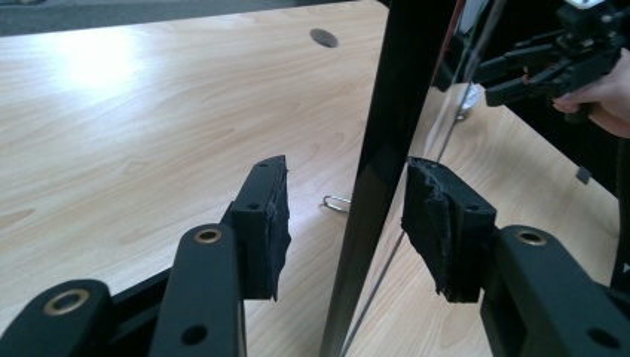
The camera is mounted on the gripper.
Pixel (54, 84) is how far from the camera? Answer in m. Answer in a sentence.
That's 0.295 m.

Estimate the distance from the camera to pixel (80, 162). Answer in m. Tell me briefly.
0.260 m from the camera.

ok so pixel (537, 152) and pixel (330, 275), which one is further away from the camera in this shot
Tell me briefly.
Pixel (537, 152).

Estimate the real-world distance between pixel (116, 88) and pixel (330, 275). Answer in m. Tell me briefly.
Close to 0.274 m.

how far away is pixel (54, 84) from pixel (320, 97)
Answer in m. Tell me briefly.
About 0.277 m.

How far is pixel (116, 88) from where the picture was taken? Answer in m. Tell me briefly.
Roughly 0.316 m.

